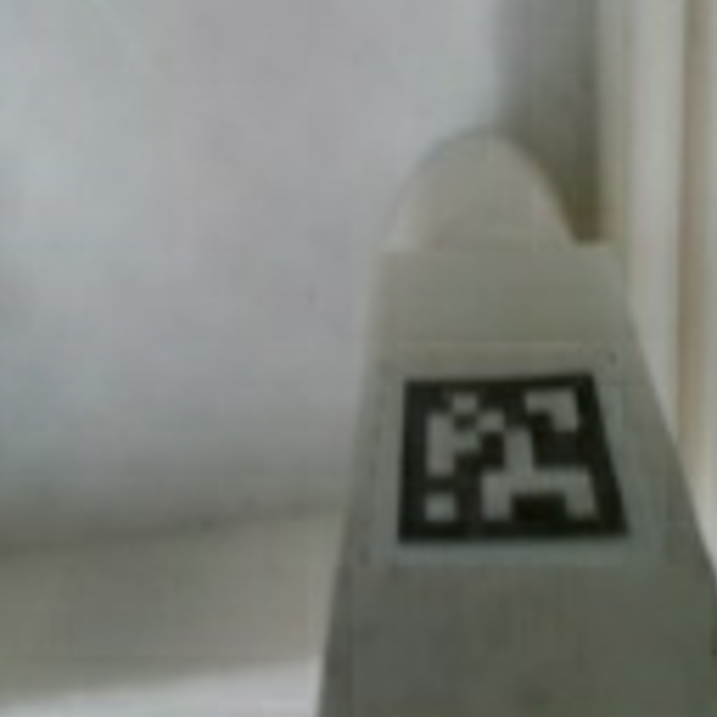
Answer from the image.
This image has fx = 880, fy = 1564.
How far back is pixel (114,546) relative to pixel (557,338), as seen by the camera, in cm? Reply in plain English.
It's 6.6 cm farther away.
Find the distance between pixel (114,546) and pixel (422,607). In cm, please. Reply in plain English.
About 10.3 cm.
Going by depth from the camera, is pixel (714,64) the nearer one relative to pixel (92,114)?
Yep
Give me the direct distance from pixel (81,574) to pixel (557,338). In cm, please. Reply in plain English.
It's about 9.5 cm.
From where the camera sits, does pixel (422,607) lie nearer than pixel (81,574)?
Yep
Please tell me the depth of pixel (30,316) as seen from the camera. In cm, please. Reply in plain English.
About 15.3 cm.
